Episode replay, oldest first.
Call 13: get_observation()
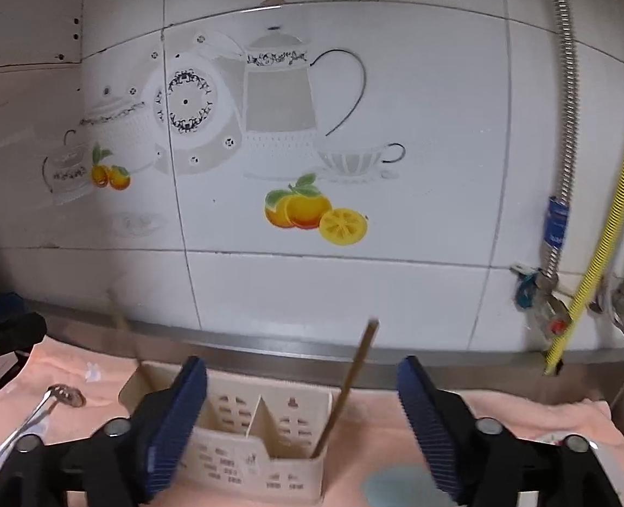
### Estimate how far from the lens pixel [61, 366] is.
44.4cm

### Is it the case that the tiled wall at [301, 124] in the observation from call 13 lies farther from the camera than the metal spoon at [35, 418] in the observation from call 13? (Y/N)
N

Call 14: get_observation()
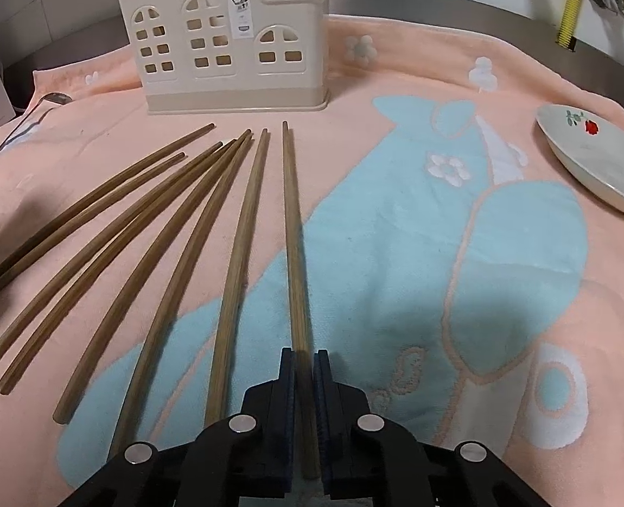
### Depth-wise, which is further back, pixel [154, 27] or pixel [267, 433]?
Pixel [154, 27]

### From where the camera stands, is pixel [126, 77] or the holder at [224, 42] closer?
The holder at [224, 42]

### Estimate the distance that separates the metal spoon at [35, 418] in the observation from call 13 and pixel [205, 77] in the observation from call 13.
52.9cm

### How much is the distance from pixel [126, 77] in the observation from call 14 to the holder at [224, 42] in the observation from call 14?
23.7cm

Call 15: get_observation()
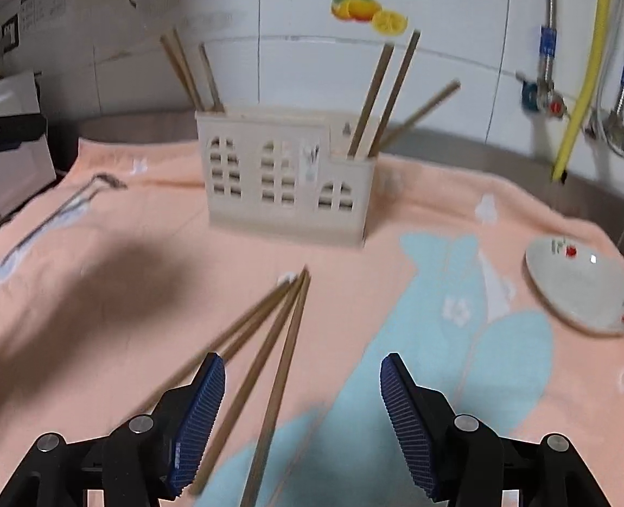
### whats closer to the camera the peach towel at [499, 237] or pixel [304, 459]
Pixel [304, 459]

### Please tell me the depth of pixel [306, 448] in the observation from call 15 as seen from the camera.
19.5cm

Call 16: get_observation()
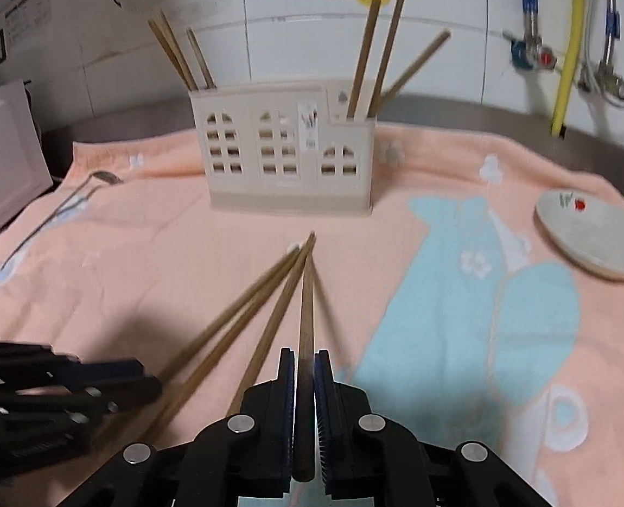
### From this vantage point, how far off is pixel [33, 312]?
24.8cm

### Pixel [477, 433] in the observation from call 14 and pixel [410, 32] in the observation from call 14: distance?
37.7cm

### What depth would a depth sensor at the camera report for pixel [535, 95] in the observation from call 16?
36.4cm

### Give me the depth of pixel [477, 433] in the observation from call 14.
10.7cm

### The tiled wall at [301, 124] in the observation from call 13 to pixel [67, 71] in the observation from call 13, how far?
31.1cm

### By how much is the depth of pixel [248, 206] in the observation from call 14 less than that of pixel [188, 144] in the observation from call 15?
28.7cm

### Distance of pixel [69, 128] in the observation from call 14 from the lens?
31.5cm

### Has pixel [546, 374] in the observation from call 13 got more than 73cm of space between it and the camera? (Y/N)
N

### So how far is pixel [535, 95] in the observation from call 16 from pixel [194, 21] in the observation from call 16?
50.6cm

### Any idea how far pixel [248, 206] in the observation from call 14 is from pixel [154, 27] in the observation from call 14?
21.4cm

